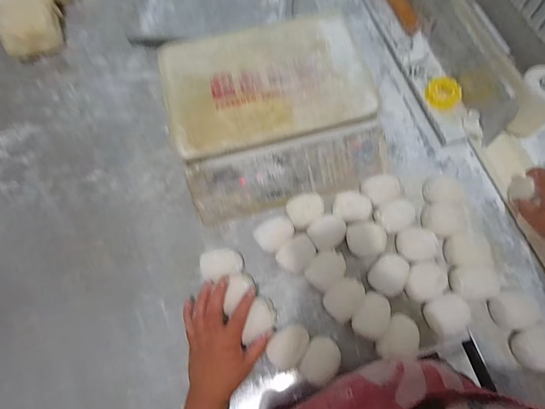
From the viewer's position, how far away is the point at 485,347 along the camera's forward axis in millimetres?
458

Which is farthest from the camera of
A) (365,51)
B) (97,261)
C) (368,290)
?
(365,51)

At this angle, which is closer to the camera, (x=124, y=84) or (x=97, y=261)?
(x=97, y=261)

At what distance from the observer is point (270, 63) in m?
0.563

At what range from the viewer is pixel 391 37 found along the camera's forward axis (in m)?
0.686

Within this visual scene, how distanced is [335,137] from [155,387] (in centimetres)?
46.6

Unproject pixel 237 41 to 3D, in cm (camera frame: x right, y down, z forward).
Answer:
(-5.9, -28.4, 58.7)

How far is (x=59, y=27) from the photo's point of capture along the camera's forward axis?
759 mm

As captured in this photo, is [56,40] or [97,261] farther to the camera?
[56,40]

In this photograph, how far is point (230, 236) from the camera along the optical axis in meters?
0.568

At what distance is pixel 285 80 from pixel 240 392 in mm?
485

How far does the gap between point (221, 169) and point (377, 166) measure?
0.260 m

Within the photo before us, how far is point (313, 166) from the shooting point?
21.30 inches

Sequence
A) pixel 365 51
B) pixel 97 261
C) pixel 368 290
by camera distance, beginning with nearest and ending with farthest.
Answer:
1. pixel 368 290
2. pixel 97 261
3. pixel 365 51

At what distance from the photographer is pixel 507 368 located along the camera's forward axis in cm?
44.2

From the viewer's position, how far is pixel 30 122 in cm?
69.2

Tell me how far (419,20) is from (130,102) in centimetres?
61.5

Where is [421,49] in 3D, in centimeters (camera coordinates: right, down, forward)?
(30.6, -31.8, 65.1)

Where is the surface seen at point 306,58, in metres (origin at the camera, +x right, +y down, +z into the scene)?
(0.060, -0.250, 0.562)

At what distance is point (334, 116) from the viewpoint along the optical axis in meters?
0.520

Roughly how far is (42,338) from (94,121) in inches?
15.66

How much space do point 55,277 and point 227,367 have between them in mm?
340
